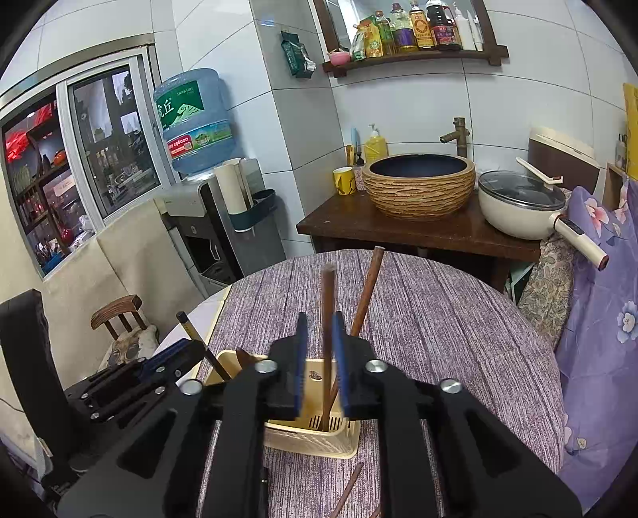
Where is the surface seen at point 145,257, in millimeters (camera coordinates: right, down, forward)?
(-717, 1, 825)

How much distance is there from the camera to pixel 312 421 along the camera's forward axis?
0.27m

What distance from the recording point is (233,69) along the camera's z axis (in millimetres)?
657

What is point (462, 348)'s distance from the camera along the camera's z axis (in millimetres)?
323

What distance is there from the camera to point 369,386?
6.9 centimetres

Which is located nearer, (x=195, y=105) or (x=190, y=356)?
(x=190, y=356)

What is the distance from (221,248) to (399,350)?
0.67m

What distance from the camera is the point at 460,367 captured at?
0.30m

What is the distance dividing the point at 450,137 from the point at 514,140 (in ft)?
0.98

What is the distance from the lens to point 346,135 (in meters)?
1.02

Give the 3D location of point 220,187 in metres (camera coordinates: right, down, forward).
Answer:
(-0.314, -0.221, 0.710)

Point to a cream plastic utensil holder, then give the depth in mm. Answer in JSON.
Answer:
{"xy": [315, 438], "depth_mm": 165}

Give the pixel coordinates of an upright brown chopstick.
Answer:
[328, 303]

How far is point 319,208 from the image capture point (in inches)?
37.06

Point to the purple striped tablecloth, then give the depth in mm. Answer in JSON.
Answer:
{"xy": [439, 319], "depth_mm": 385}

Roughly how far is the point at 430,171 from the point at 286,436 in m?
0.90

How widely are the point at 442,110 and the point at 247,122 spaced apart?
2.453 ft

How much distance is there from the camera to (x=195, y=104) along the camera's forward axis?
0.62 meters

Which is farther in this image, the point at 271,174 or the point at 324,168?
the point at 324,168

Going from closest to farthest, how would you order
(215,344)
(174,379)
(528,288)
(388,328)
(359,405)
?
(359,405)
(174,379)
(388,328)
(215,344)
(528,288)
